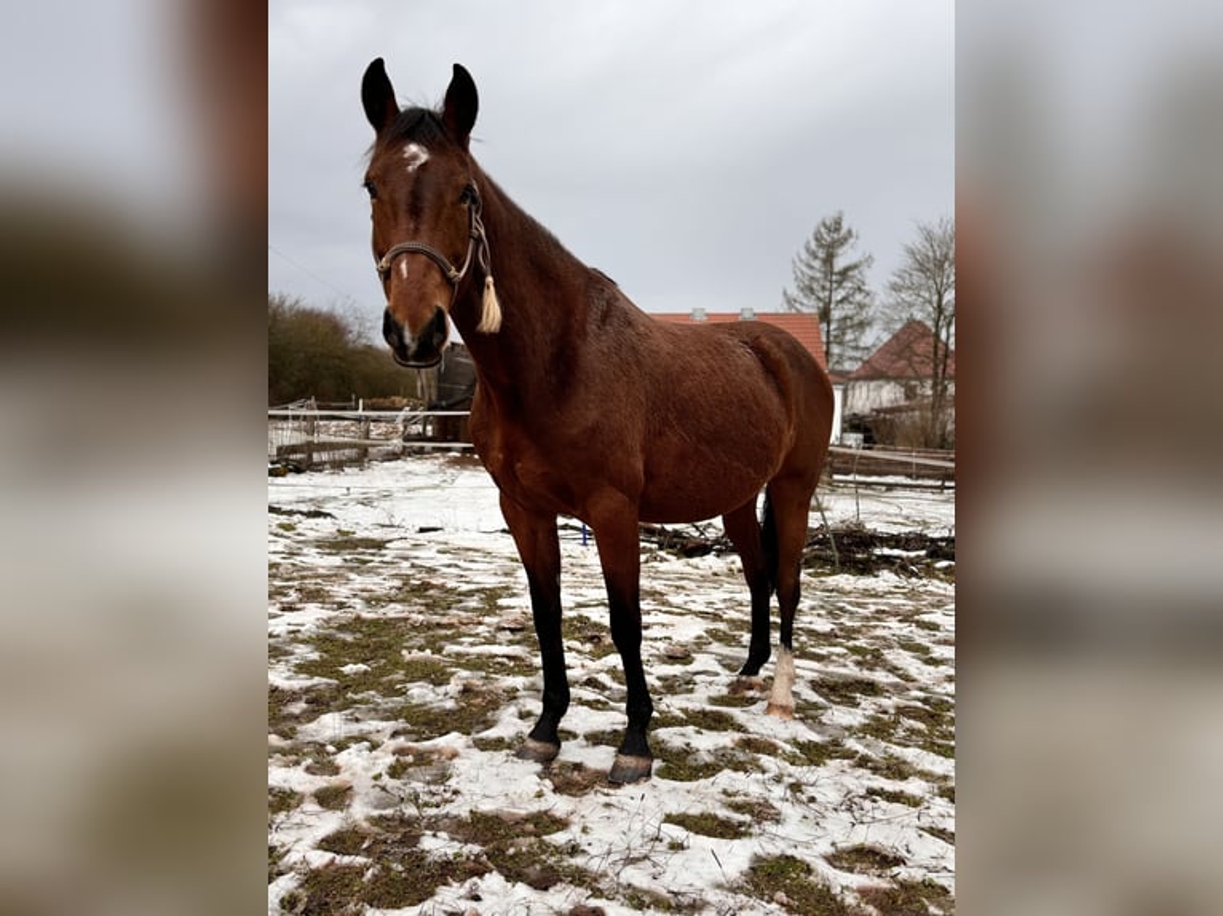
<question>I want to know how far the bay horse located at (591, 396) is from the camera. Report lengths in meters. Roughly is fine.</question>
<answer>2.14 meters</answer>
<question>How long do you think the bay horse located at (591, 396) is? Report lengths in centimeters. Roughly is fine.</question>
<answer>220 centimeters</answer>
